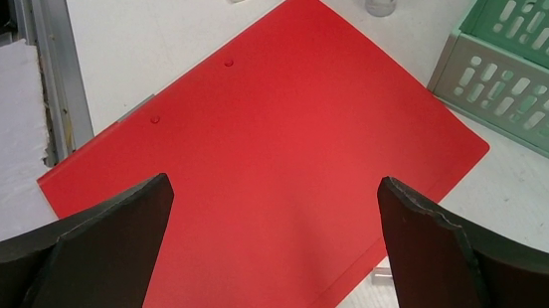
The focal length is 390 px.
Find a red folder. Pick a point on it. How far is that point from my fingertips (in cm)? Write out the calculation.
Where the fingertips would meet: pixel (274, 186), depth: about 14.9 cm
Red folder: pixel (275, 139), depth: about 34.2 cm
Ahead = object depth - fingertip depth = 34.2 - 14.9 = 19.3 cm
Right of the fingertips: about -0.7 cm
Down from the fingertips: about -2.0 cm
Straight-line distance = sqrt(ahead^2 + right^2 + down^2) = sqrt(19.3^2 + (-0.7)^2 + (-2.0)^2) = 19.4 cm
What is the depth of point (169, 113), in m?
0.36
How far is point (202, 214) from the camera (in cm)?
32.0
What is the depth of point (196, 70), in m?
0.37
